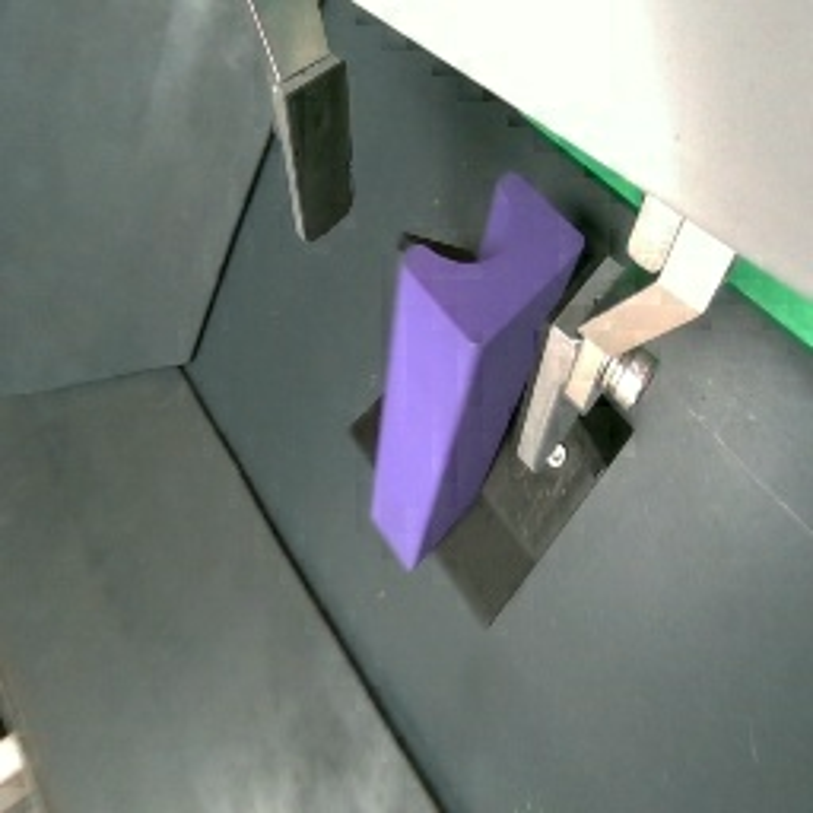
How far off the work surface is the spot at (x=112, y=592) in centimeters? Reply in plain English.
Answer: The spot at (x=112, y=592) is 8.8 cm above the work surface.
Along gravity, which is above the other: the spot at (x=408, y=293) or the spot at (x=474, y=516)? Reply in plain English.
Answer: Of the spot at (x=408, y=293) and the spot at (x=474, y=516), the spot at (x=408, y=293) is higher.
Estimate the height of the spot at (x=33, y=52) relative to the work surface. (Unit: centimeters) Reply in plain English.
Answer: Relative to the work surface, the height of the spot at (x=33, y=52) is 10.9 cm.
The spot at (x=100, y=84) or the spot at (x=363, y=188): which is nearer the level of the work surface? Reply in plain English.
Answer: Of the spot at (x=100, y=84) and the spot at (x=363, y=188), the spot at (x=363, y=188) is lower.
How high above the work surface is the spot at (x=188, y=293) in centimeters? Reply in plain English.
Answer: The spot at (x=188, y=293) is 1.8 cm above the work surface.
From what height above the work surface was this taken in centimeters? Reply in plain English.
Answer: The camera is 27.6 cm above the work surface.
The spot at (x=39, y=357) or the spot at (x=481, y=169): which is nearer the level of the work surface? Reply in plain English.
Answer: Of the spot at (x=39, y=357) and the spot at (x=481, y=169), the spot at (x=481, y=169) is lower.
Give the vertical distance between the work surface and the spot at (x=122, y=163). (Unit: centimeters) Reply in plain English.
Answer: Relative to the work surface, the height of the spot at (x=122, y=163) is 6.5 cm.
